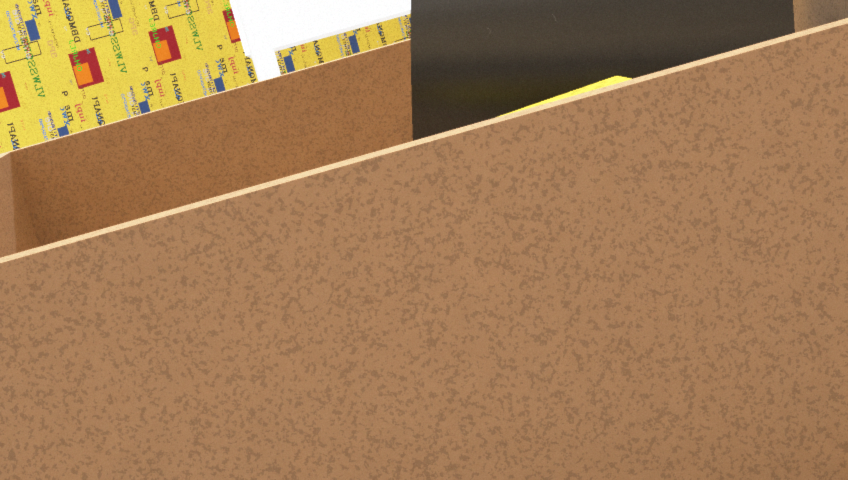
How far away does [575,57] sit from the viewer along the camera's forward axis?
20.38 inches

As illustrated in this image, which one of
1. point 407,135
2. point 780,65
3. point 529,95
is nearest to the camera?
point 780,65

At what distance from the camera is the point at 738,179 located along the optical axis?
294 millimetres

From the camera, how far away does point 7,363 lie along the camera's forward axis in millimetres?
289

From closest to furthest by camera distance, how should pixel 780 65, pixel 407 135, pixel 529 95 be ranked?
pixel 780 65 < pixel 529 95 < pixel 407 135

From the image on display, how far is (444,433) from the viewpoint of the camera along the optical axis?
0.295 m

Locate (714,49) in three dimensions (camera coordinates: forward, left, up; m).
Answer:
(0.513, -0.075, 0.049)

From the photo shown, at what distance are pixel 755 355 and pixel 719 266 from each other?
0.015 meters

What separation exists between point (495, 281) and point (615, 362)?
22 mm

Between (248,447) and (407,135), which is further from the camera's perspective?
(407,135)

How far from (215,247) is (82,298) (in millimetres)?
21

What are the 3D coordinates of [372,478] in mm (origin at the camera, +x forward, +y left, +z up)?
(295, 8, -35)

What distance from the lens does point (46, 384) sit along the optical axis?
0.290 m

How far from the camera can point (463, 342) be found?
0.963 ft

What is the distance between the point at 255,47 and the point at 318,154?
1.732 meters

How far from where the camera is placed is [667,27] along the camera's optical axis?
20.29 inches

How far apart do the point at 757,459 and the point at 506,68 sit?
236mm

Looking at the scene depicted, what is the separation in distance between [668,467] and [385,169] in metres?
0.062

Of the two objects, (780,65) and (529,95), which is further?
(529,95)

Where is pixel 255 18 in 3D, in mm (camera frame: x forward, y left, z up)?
(2368, 200, 263)

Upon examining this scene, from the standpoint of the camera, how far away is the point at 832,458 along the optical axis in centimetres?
30.0

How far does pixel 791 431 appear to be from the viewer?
299 millimetres
